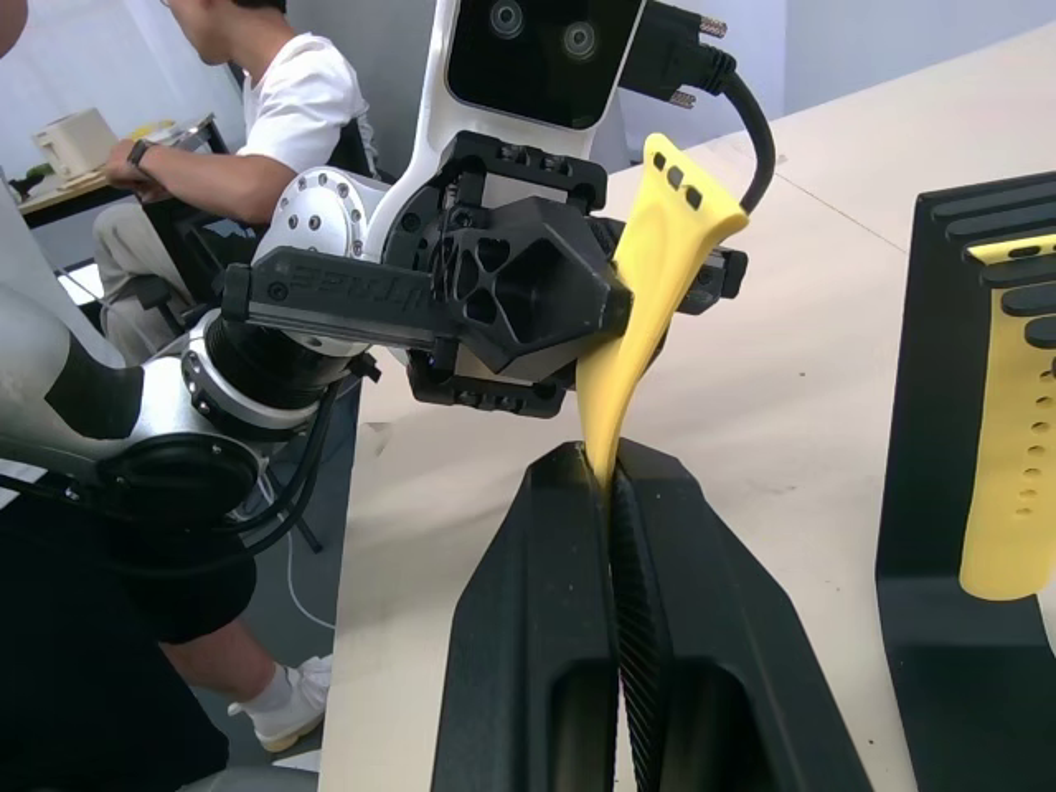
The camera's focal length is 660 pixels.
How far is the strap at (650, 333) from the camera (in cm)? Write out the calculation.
Actual size ≈ 4.1 cm
Edges: (603, 490), (701, 168)
Size in the image = √((701 − 603)² + (490 − 168)²) = 337 px
Distance = focal length × actual size ÷ size in the image = 660 × 4.1 ÷ 337 = 8.0 cm
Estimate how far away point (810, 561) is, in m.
0.28
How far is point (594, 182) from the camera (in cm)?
16.0
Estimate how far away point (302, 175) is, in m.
0.25
